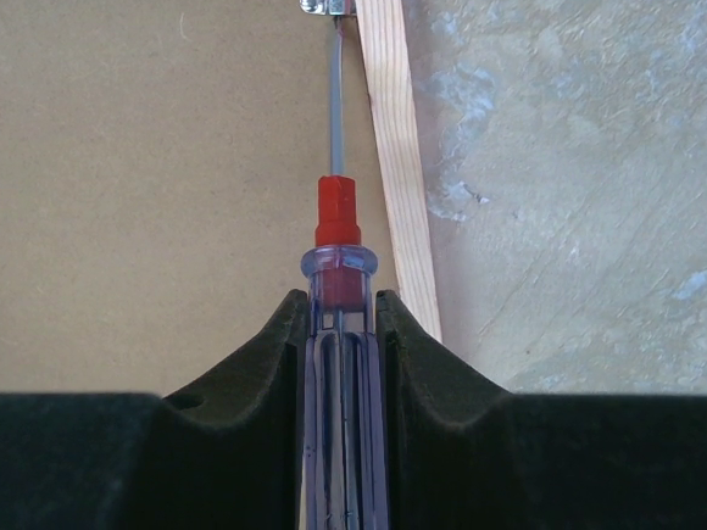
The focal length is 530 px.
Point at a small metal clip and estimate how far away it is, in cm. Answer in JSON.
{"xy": [323, 0], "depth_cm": 17.8}
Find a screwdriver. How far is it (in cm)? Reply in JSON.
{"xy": [345, 459], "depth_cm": 10.2}
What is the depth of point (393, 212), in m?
0.203
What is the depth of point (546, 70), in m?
0.186
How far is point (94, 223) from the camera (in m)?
0.218
